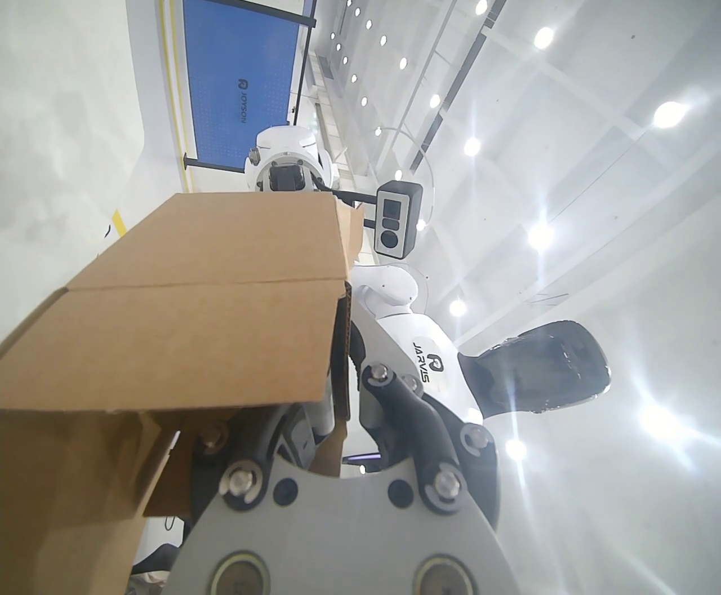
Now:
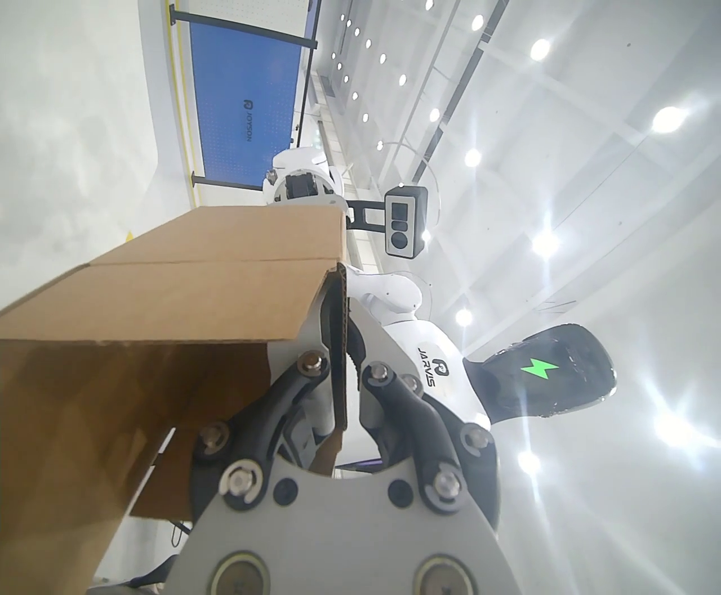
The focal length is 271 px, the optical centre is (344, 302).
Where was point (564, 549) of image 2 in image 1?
[548, 534]
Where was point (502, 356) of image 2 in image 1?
[497, 352]
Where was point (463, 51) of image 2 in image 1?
[465, 36]
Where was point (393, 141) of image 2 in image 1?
[392, 126]
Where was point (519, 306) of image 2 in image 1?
[512, 298]
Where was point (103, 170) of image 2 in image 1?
[83, 151]
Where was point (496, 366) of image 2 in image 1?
[490, 361]
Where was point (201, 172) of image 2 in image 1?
[194, 154]
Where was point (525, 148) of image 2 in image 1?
[525, 138]
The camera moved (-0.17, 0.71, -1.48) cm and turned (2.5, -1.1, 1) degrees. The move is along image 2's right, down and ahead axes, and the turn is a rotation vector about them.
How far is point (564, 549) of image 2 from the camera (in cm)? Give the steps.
Same point in image 1: (548, 534)
Lens distortion: too large to triangulate
Estimated depth ≈ 308.5 cm
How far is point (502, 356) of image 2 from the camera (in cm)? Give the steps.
Same point in image 1: (497, 352)
Lens distortion: small
With the camera's turn undone = (497, 352) rotated by (-2.5, 1.1, -1) degrees = (506, 362)
Parallax in y = 362 - 356 = 6 px, too small to triangulate
Estimated depth ≈ 56.7 cm
